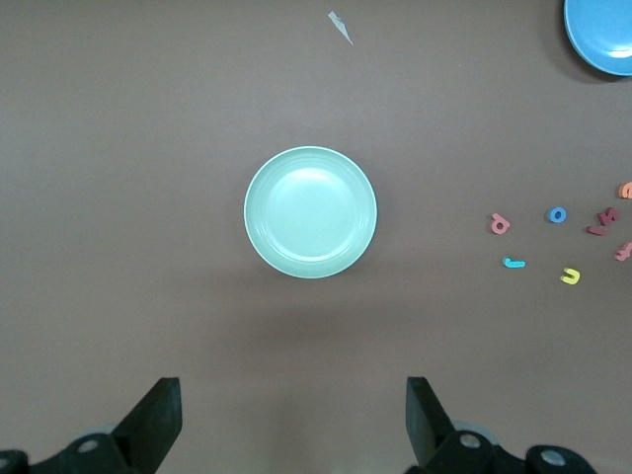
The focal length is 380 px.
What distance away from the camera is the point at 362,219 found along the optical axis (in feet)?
1.915

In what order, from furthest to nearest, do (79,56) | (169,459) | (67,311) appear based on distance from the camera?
1. (169,459)
2. (67,311)
3. (79,56)

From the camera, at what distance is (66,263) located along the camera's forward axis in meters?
0.606

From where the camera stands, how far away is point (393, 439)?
656mm

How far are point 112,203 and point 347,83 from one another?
0.404m

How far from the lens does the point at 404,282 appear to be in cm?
61.2

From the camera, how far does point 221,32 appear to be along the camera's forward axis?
552 millimetres

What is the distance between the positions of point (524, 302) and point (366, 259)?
26.9 centimetres

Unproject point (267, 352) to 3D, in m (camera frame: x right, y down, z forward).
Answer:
(-0.086, 0.182, 0.630)

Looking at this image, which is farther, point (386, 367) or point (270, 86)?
point (386, 367)

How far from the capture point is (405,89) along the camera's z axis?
56.5 centimetres

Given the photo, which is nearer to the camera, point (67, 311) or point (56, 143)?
point (56, 143)

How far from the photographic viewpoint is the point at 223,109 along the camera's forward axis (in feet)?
1.866

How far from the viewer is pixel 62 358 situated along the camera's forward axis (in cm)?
63.2

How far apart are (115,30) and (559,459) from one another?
683mm

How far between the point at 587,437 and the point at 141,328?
779 mm

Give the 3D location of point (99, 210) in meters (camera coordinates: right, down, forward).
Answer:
(-0.343, -0.048, 0.593)

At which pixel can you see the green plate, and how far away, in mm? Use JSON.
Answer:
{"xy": [310, 212], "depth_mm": 589}
